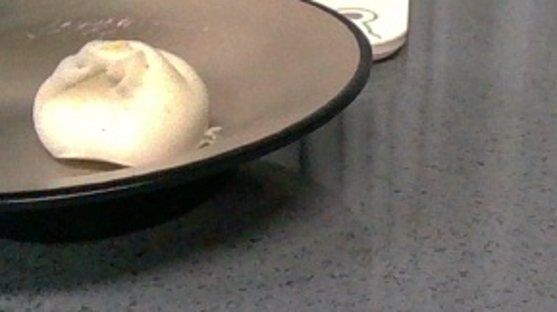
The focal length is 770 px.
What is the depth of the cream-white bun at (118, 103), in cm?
25.5
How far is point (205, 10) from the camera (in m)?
0.365
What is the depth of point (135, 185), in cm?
20.9
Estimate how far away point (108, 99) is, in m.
0.248
